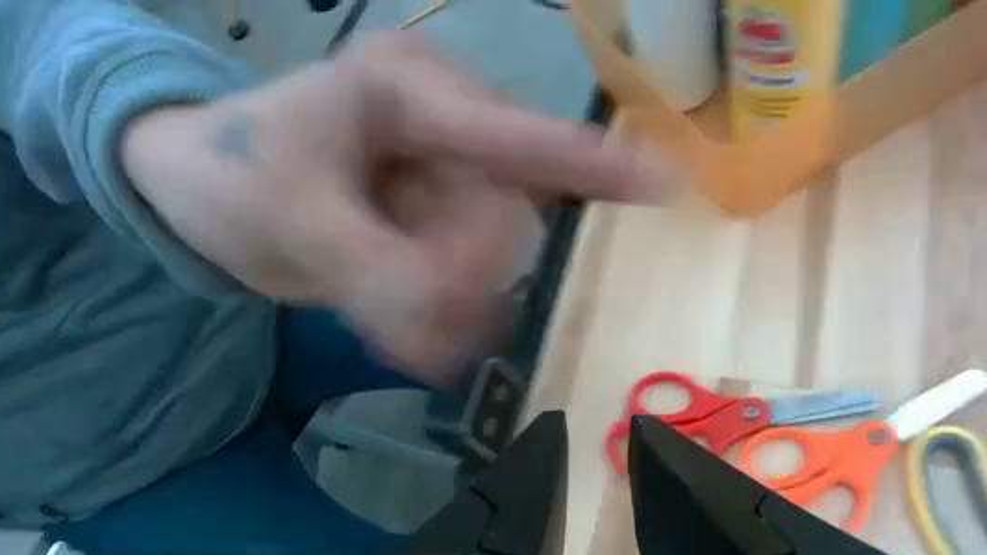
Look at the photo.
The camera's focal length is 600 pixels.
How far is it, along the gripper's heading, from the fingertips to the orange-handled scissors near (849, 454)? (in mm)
approximately 132 millimeters
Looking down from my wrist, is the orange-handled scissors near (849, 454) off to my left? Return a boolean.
false
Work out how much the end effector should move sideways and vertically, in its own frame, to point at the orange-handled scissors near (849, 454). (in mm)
right by 124 millimeters; down by 85 millimeters
